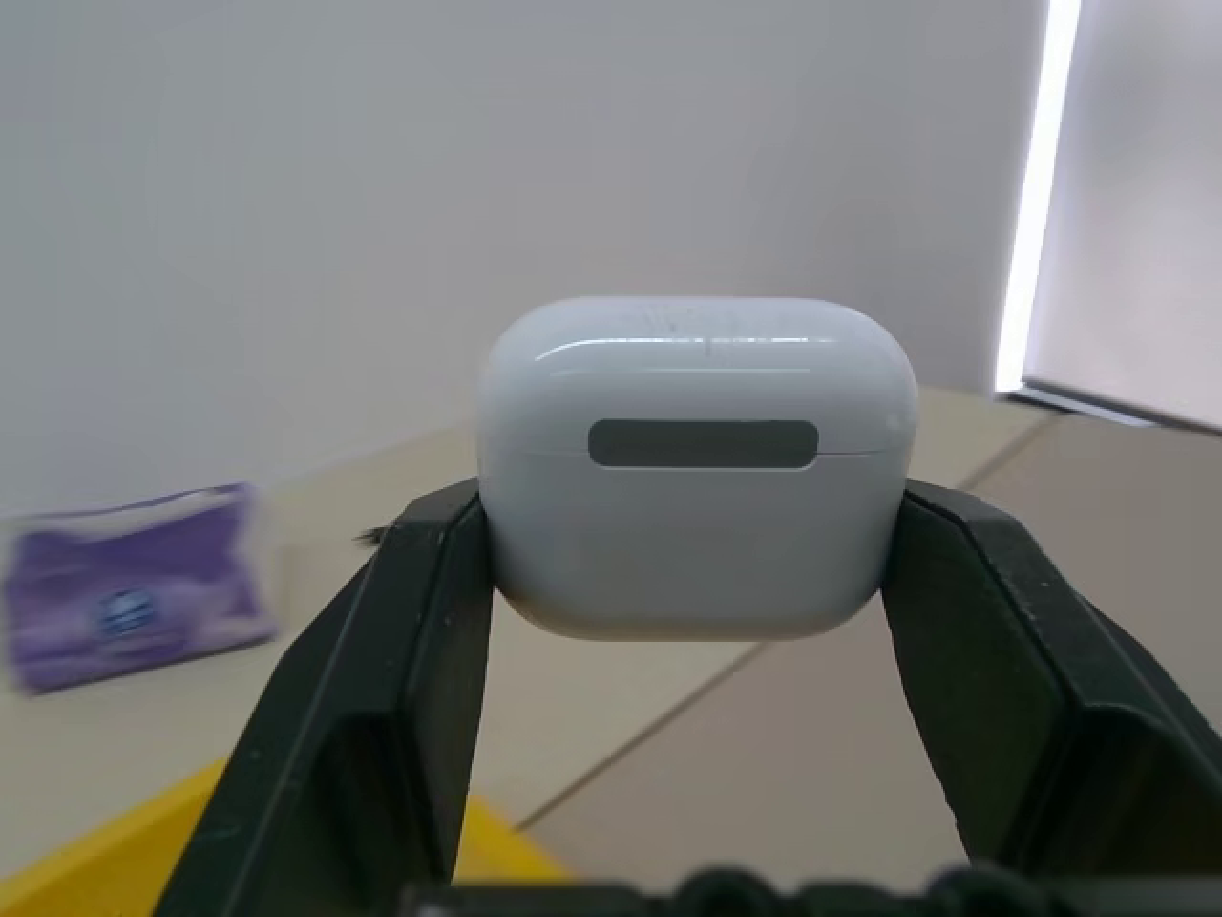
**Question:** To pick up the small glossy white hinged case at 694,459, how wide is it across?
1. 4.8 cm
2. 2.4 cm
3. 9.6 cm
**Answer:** 1. 4.8 cm

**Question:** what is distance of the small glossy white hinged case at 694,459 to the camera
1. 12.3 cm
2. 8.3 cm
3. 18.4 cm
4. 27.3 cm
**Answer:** 2. 8.3 cm

